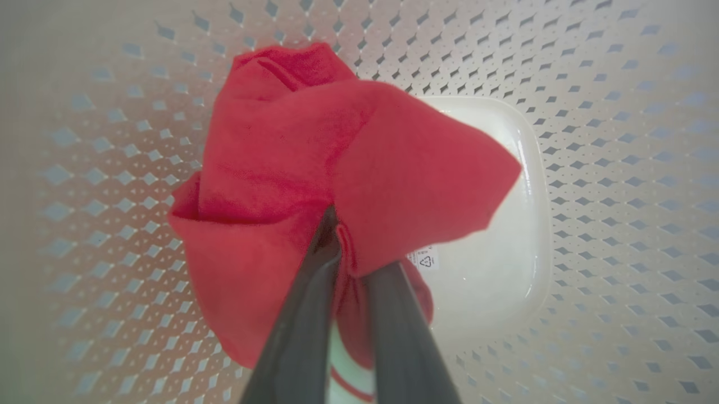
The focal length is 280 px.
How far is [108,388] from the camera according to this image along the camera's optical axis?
10.1cm

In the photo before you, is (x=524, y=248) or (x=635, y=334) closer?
(x=635, y=334)

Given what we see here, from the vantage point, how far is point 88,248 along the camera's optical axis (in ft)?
0.338

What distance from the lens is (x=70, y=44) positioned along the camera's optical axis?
0.277 ft

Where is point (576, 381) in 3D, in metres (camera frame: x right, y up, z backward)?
(0.133, -0.113, -0.162)

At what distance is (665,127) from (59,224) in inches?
10.84

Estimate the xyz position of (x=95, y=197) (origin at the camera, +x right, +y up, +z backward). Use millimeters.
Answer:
(-102, -1, -106)

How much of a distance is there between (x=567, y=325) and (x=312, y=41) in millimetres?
250

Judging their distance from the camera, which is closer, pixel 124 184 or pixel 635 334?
pixel 124 184

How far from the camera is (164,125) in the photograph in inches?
5.23

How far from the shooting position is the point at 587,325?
18.4cm

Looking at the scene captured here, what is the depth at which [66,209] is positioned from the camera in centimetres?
9.5

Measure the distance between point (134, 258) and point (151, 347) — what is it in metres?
0.042

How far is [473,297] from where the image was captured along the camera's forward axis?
0.220 meters

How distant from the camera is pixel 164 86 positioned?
123 mm

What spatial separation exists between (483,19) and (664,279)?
17.5cm

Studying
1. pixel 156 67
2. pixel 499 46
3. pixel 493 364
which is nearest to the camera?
pixel 156 67
